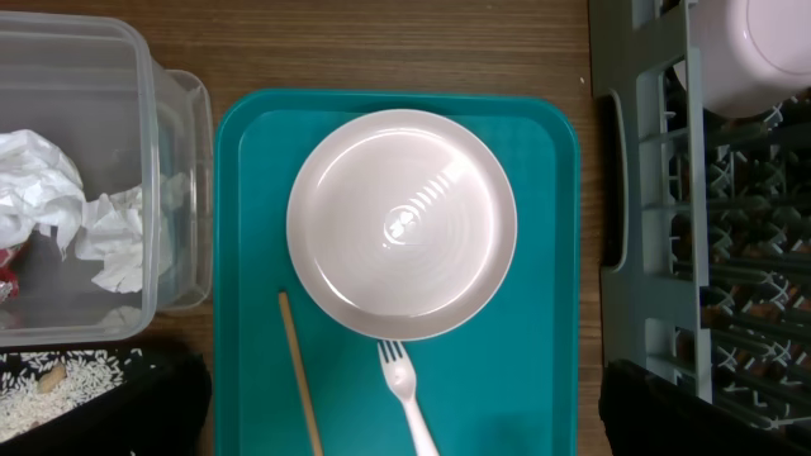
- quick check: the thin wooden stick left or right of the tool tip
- Left.
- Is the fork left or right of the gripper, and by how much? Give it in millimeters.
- Left: 7 mm.
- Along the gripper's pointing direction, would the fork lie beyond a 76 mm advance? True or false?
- True.
